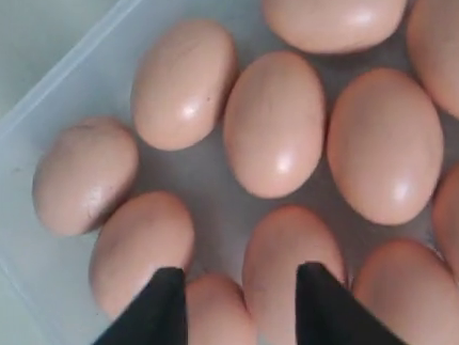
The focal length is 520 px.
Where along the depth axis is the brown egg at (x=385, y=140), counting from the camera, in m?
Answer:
0.186m.
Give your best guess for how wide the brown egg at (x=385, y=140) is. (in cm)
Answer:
4.1cm.
